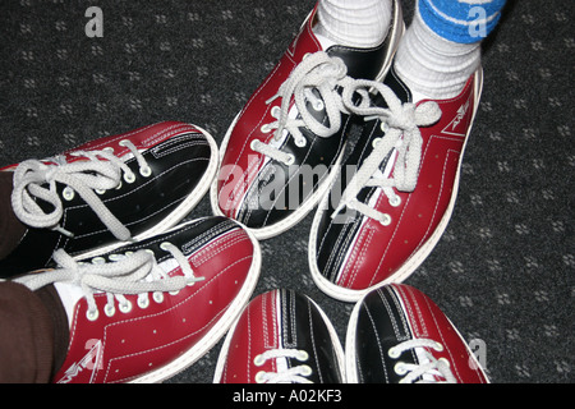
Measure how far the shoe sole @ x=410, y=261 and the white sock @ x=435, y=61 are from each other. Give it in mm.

Approx. 194 millimeters.

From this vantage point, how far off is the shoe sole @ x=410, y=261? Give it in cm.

Approx. 78.7 centimeters.

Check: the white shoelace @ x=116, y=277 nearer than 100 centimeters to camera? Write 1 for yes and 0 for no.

1

